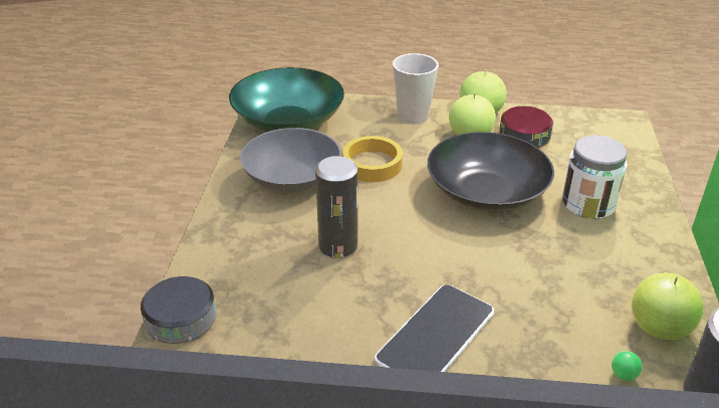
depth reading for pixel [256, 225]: 106.7 cm
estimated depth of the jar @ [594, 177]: 102.9 cm
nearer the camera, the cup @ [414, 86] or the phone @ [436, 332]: the phone
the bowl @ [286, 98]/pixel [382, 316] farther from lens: the bowl @ [286, 98]
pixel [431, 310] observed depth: 92.4 cm
